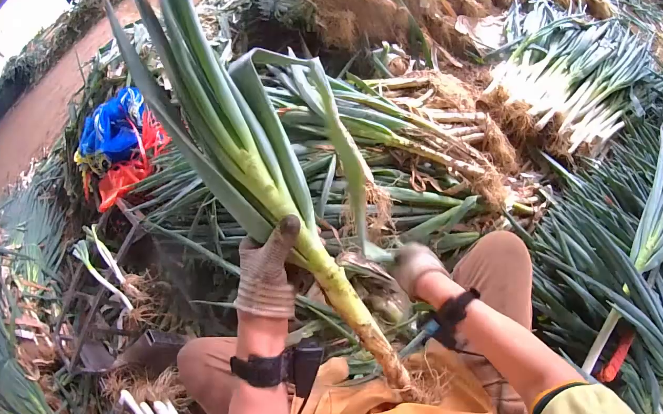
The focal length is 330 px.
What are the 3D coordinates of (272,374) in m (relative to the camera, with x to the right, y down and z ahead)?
(-0.066, 0.181, 0.315)

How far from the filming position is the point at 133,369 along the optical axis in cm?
71.2

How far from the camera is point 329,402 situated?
447 millimetres

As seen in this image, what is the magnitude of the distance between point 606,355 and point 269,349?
0.673m

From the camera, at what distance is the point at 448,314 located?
417 mm

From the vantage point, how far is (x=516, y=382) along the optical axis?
0.311 metres

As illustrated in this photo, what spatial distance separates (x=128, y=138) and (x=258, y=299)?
1028 millimetres

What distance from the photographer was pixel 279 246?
1.057 feet

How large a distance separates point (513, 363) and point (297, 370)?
261 millimetres

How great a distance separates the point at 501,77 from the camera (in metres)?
1.114

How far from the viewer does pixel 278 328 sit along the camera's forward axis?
0.344m

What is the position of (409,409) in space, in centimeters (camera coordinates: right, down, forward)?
(8.0, 21.1, 28.3)

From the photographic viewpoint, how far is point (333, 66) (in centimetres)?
128.3

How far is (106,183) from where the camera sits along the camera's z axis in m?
1.003

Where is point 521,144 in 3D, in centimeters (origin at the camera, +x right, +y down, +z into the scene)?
(73.0, -24.9, 107.9)

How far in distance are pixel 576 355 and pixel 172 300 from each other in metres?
1.265
